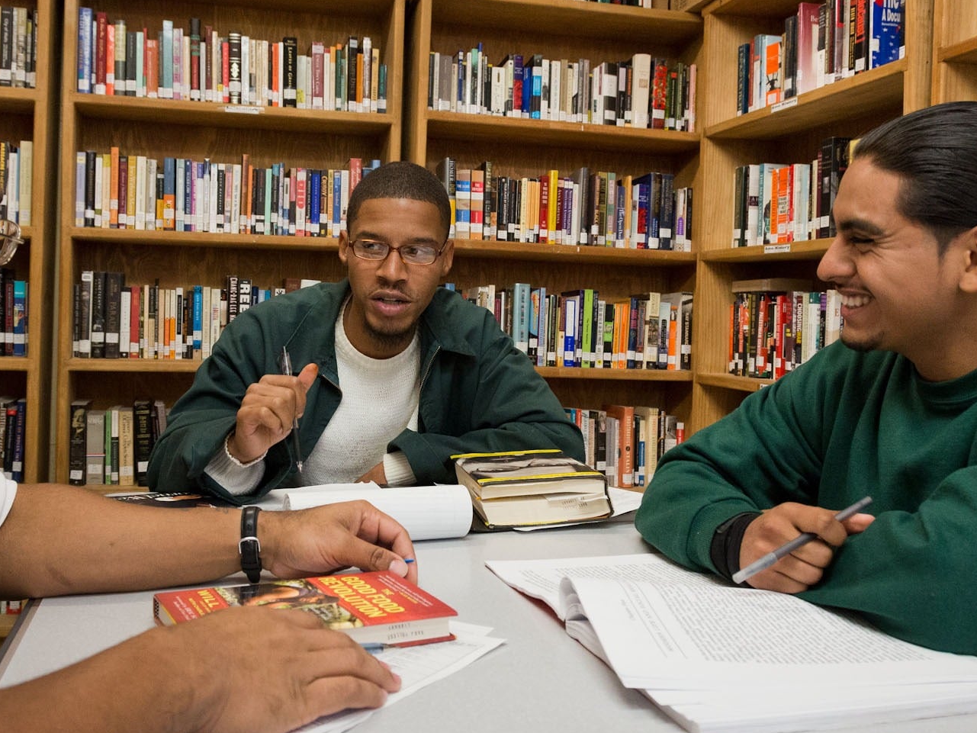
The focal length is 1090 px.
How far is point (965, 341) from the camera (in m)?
0.978
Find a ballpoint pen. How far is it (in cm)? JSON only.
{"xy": [792, 544], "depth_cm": 84.6}
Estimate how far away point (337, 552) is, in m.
0.894
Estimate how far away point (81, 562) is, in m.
0.866
